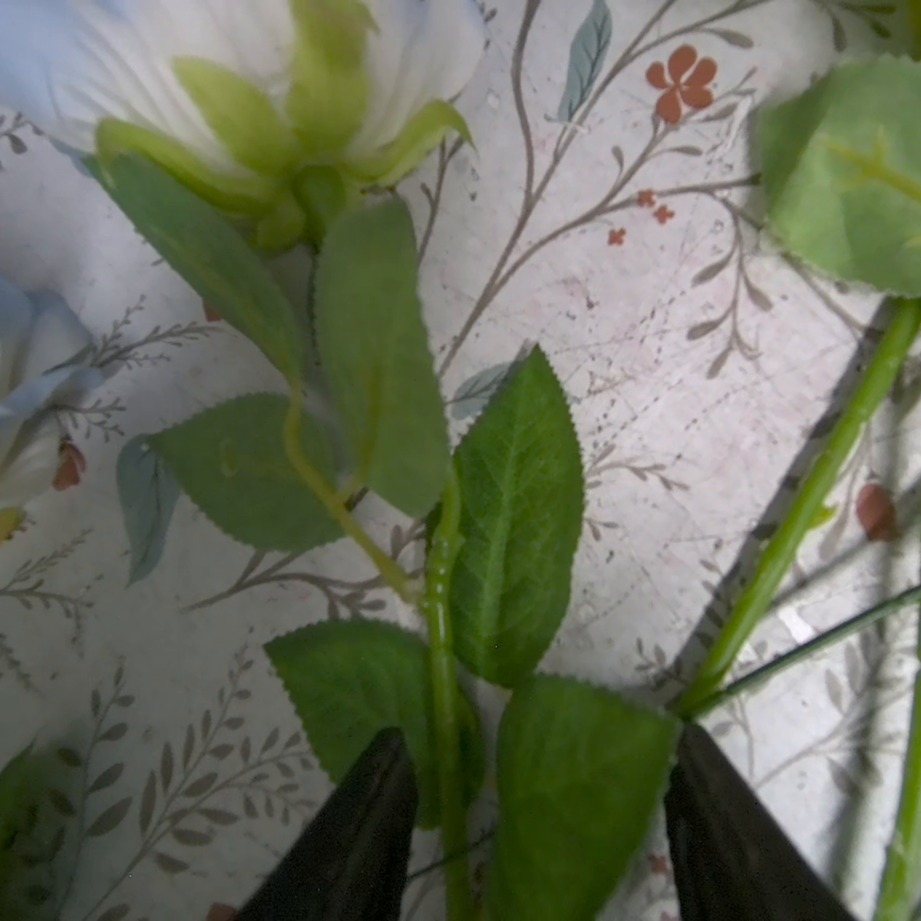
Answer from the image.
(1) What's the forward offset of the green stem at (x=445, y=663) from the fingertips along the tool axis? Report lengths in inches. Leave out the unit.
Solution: 0.6
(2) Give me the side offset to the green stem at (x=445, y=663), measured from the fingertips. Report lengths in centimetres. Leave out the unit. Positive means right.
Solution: -1.8
